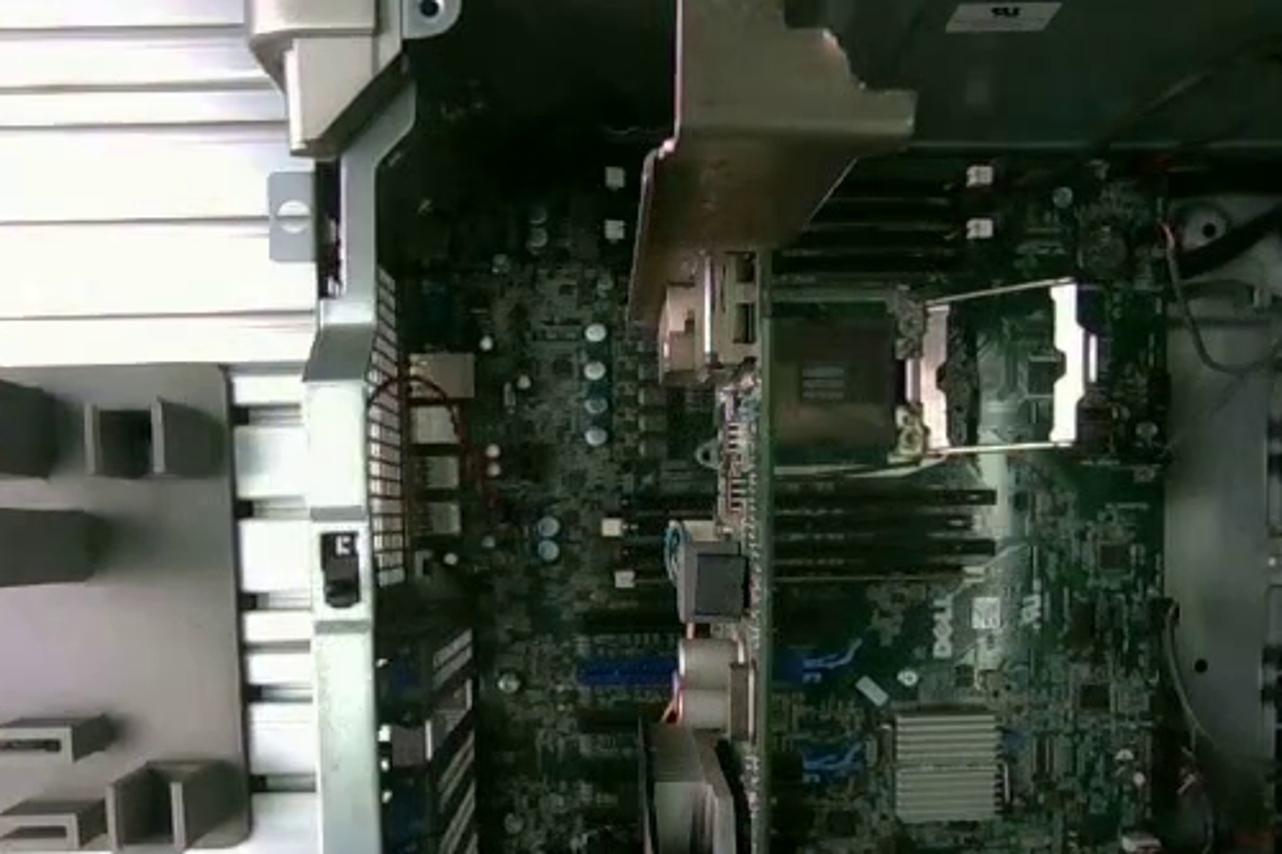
Q1. Camera's view: is leftward or rightward the way to push the gpu so it ends up touching the socket?
A1. rightward

Q2. Suppose a laser rangefinder on the camera measures both. Which reflection returns later, the gpu or the socket?
A2. the socket

Q3. Which way should I slide the crop box to centre the finned heatsink, left or right?
A3. right

Q4. If an editor dragged the two together until they overlapped, respecting occlusion by depth, which of the finned heatsink or the gpu would stay fully visible?
A4. the gpu

Q5. When pixel columns are numbered from the left, which object has the smaller column index, the finned heatsink or the gpu?
A5. the gpu

Q6. In pixel coordinates with the origin at the top-left and y increasing downward, which has the smaller y value: the socket or the finned heatsink?
A6. the socket

